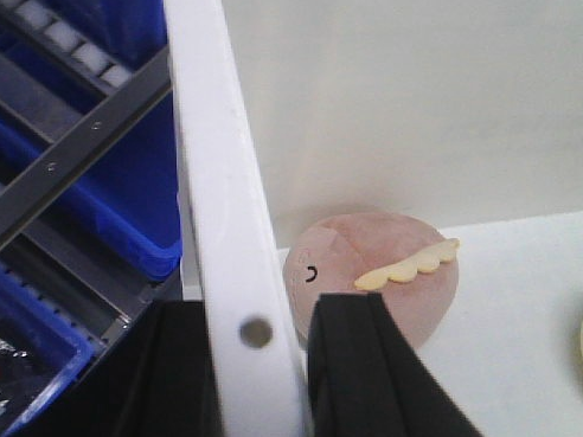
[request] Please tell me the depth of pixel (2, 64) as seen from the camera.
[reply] 0.465 metres
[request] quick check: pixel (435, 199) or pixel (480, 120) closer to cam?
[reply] pixel (480, 120)
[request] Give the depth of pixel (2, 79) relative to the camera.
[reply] 0.459 metres
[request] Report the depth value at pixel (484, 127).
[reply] 0.294 metres
